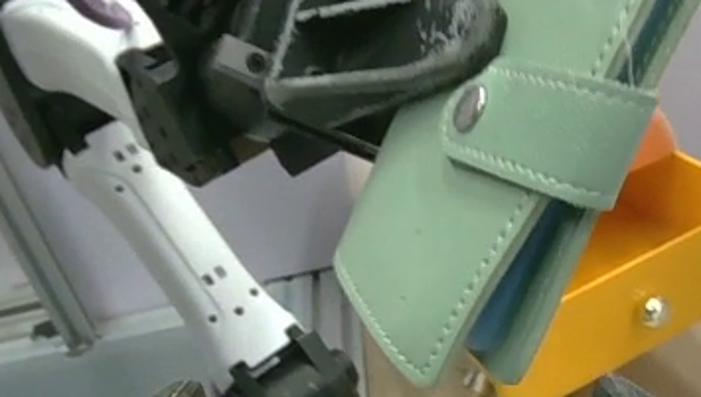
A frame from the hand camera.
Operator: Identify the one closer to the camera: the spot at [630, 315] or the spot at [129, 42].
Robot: the spot at [129, 42]
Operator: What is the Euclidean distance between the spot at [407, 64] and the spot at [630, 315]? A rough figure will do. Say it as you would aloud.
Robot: forty centimetres
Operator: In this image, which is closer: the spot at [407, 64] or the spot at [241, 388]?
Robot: the spot at [407, 64]
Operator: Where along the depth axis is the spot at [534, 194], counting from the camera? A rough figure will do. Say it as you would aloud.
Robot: fifteen centimetres
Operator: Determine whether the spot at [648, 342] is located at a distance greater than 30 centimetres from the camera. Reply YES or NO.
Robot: YES
